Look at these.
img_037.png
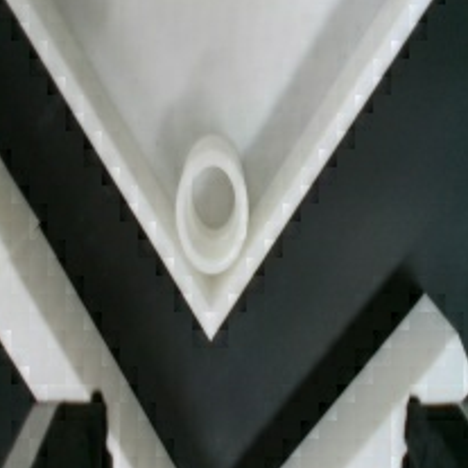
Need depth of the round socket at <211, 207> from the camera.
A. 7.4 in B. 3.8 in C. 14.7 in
A
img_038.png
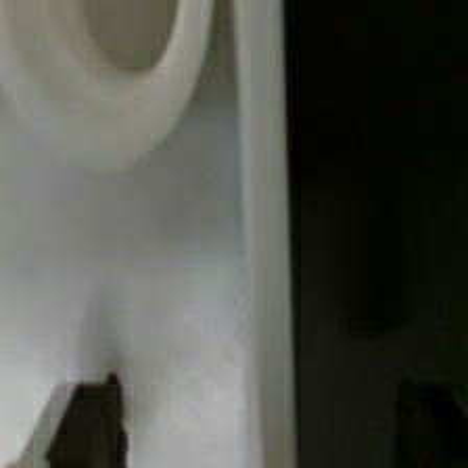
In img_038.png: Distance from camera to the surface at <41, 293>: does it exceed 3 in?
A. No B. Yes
B
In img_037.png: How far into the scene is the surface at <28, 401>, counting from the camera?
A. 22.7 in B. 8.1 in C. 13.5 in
B
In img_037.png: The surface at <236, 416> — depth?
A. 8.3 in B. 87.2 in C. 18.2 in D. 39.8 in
A
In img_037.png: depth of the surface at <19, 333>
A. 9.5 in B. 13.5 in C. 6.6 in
C
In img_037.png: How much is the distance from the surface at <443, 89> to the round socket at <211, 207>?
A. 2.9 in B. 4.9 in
B
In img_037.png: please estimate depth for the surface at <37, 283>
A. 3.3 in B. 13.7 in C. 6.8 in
C
